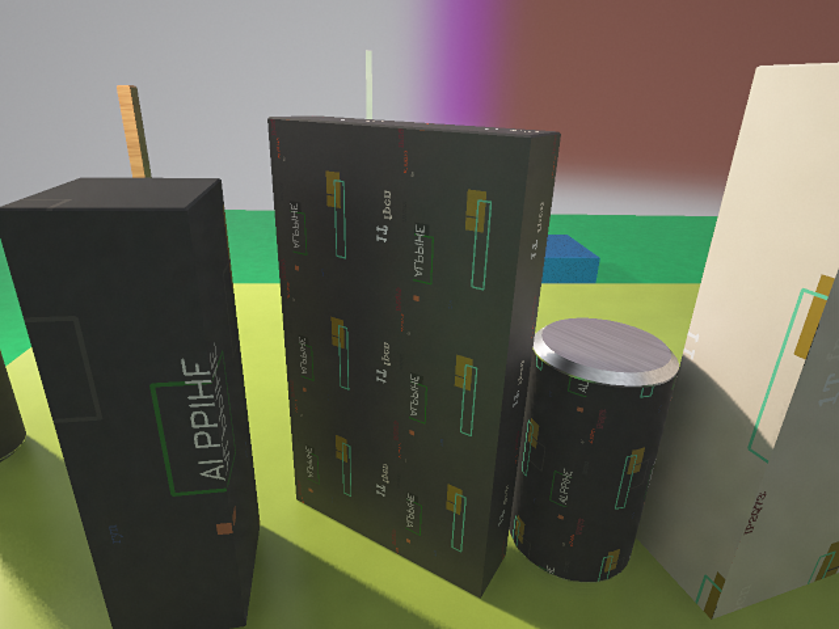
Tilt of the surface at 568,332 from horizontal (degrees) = 0°
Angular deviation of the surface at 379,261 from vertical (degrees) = 0°
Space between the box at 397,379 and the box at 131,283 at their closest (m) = 0.025 meters
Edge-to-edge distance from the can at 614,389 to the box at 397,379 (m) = 0.006 meters
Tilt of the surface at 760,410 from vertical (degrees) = 0°
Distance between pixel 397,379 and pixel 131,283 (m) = 0.115 meters
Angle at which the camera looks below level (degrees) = 23°
